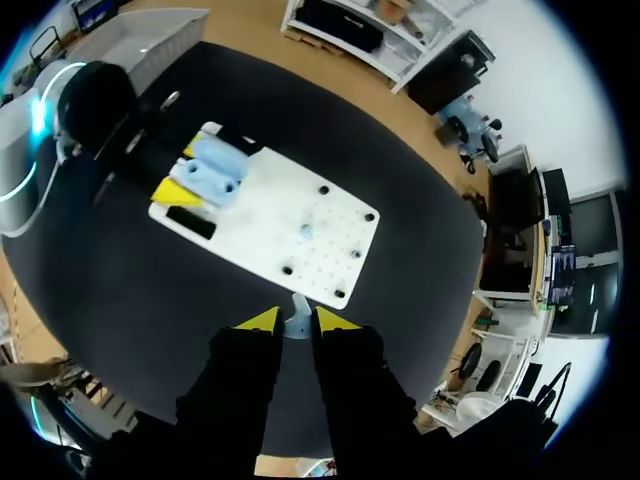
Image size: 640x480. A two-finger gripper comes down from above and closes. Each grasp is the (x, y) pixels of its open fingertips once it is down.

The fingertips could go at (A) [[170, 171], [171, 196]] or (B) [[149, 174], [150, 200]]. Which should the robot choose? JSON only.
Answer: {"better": "B", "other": "slips"}

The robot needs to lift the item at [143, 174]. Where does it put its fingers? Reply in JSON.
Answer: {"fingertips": [[149, 172], [151, 202]]}

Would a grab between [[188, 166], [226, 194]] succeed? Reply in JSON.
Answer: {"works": false, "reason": "too_narrow"}

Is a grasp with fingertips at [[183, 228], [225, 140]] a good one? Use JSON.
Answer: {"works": true}

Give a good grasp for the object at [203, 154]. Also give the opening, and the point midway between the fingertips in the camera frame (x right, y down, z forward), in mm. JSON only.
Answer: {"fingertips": [[184, 230], [219, 137]], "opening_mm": 89, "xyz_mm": [-88, -45, 159]}

